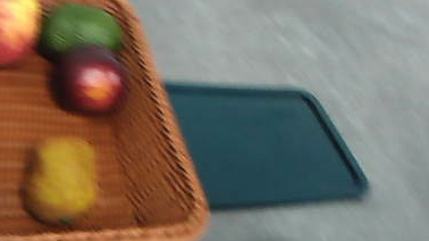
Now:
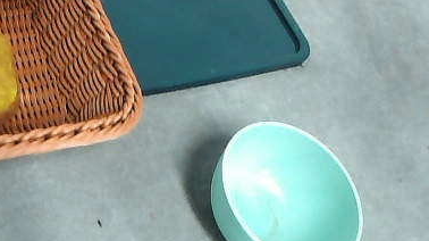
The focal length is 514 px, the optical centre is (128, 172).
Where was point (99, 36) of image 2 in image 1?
[173, 155]
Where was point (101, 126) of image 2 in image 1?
[167, 234]
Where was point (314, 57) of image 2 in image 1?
[372, 194]
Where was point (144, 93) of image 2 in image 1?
[210, 209]
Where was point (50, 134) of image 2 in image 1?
[120, 235]
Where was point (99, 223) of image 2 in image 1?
out of view
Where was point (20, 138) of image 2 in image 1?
[93, 235]
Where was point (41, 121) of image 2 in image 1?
[110, 223]
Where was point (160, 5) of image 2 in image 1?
[226, 133]
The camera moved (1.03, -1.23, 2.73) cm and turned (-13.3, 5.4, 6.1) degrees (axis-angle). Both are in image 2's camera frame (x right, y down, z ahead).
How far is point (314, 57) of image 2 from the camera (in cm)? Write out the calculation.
Same point in image 1: (372, 194)
Lens distortion: small
With the camera's turn undone = (372, 194) rotated by (13.3, -5.4, -6.1) degrees = (314, 52)
Parallax in y = 52 - 57 = -5 px, too small to triangulate
Depth ≈ 55.9 cm
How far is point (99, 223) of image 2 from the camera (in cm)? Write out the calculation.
Same point in image 1: out of view, so can't triangulate
Depth ≈ 37.9 cm
